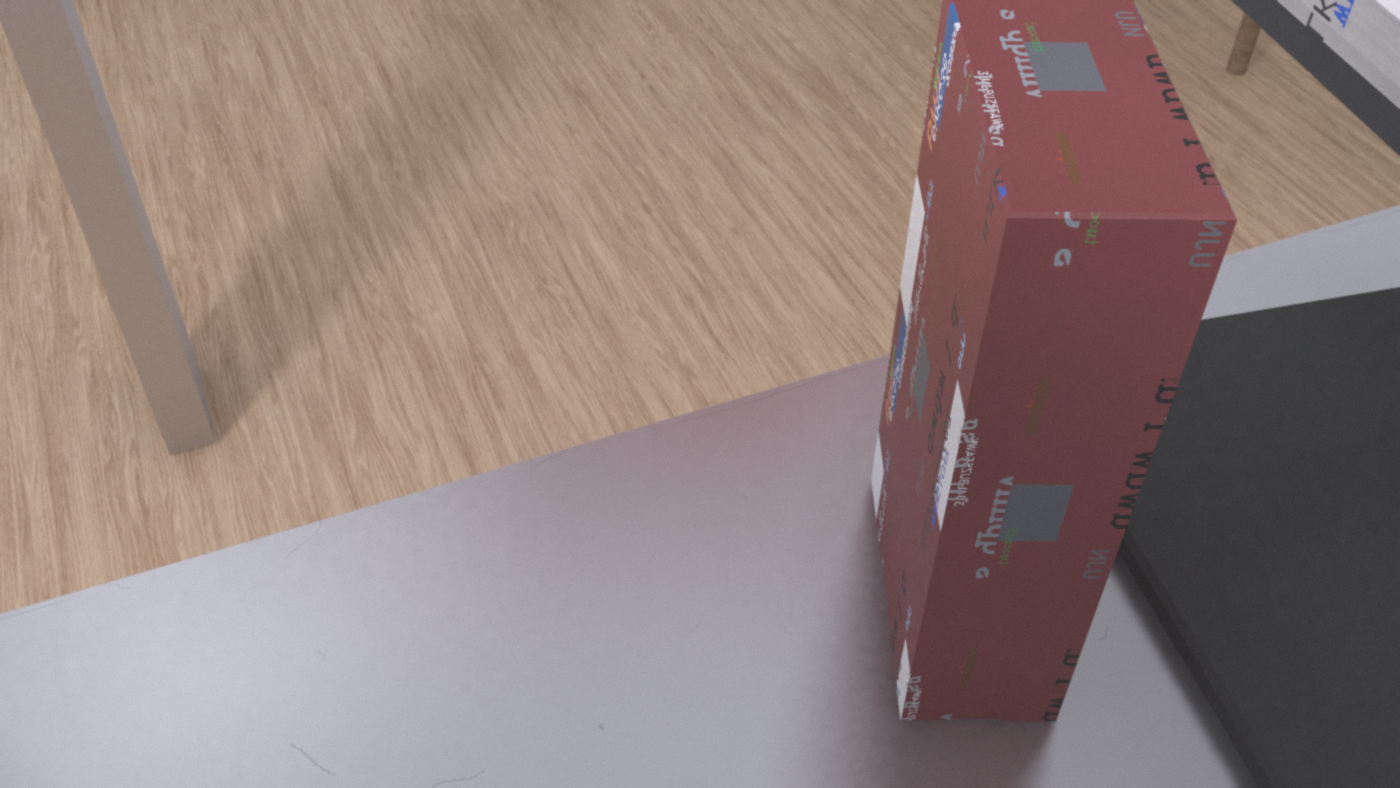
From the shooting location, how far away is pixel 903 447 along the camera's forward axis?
0.348 metres

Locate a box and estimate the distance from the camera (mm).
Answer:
(1033,344), 257 mm

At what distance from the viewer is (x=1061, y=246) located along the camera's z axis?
0.788 feet

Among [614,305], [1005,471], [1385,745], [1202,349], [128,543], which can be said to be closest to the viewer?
[1005,471]

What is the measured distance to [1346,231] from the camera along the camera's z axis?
50.4cm

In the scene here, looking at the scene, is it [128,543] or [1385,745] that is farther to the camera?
[128,543]

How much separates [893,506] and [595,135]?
58.56 inches

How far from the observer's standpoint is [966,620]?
319 mm

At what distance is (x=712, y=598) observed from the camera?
0.378 m

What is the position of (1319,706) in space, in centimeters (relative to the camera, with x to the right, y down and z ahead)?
(15.9, 8.0, 34.3)

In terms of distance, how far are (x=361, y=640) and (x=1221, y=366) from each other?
28.2cm

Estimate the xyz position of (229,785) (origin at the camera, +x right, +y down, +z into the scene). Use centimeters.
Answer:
(-11.8, 9.8, 33.5)

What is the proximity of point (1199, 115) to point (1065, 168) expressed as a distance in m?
1.747

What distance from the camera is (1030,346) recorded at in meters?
0.257

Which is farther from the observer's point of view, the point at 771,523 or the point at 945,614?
the point at 771,523

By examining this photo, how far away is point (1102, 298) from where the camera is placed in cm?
24.9

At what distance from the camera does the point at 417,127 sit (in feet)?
5.905

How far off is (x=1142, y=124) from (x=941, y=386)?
0.071m
